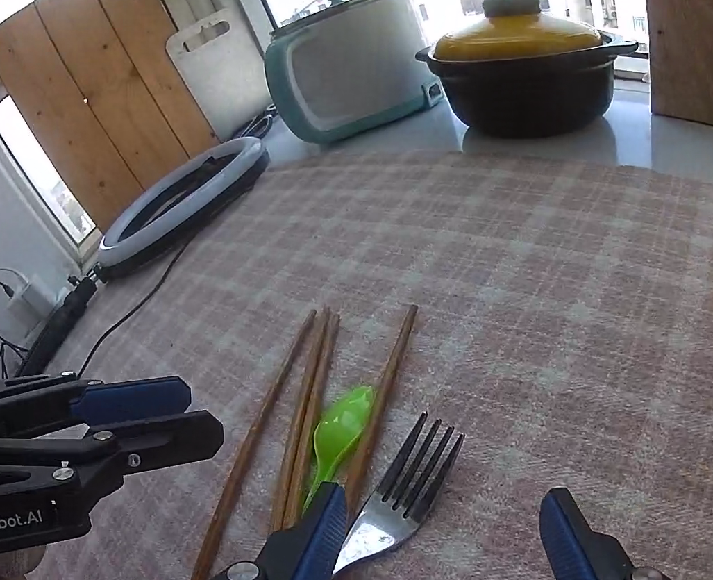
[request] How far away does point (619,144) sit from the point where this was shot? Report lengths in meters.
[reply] 0.276 meters
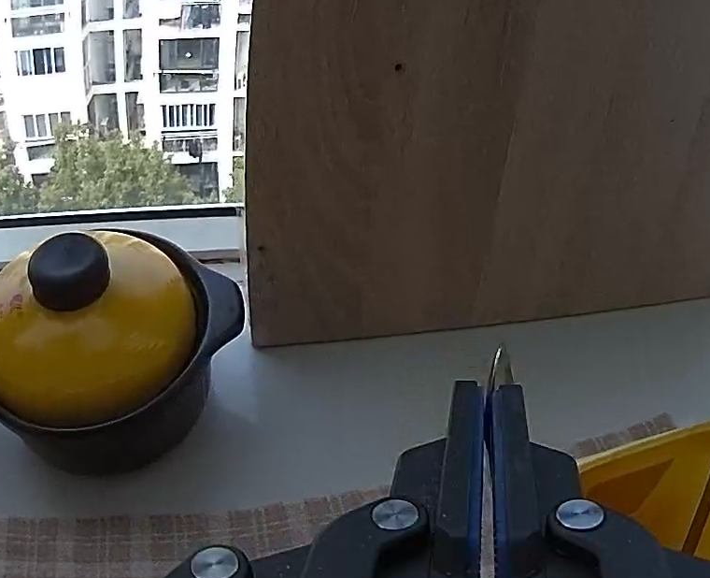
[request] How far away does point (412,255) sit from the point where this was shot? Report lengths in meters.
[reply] 0.407 meters
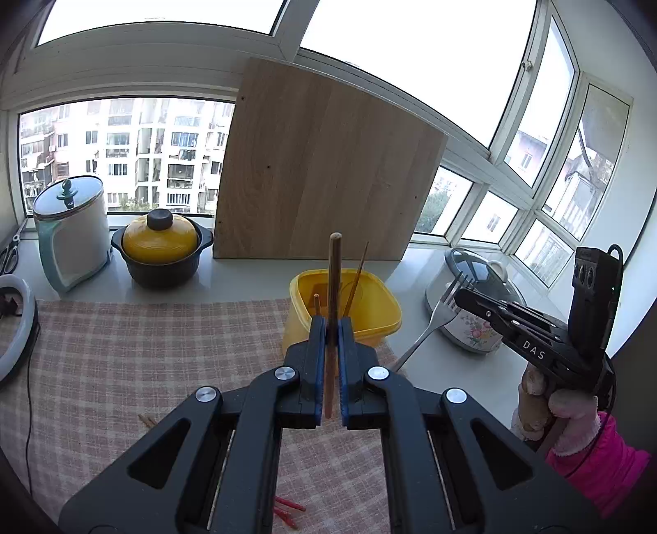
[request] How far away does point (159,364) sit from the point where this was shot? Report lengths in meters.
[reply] 0.279 meters
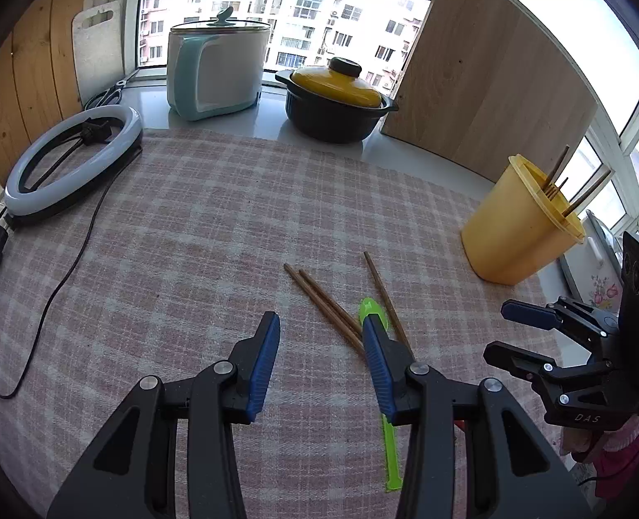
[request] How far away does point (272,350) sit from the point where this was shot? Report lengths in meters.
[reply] 0.100 meters
